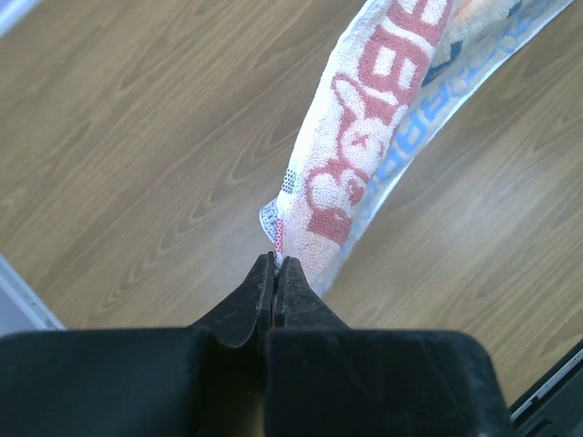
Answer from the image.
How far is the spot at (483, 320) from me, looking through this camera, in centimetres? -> 38.7 centimetres
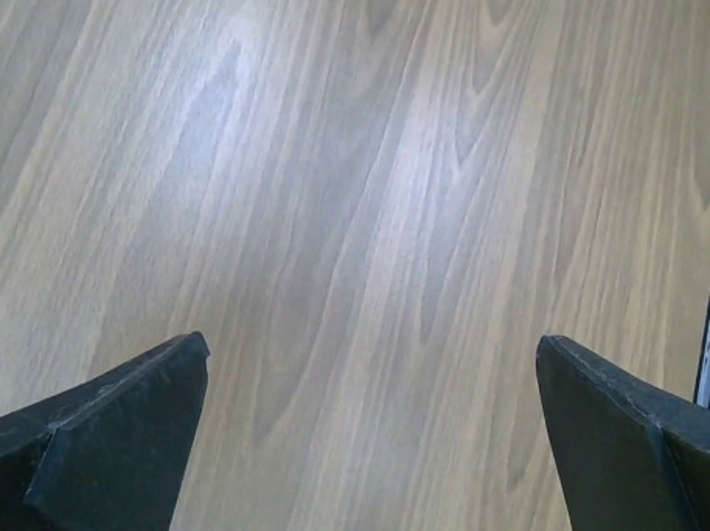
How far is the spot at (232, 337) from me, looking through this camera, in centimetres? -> 28.7 centimetres
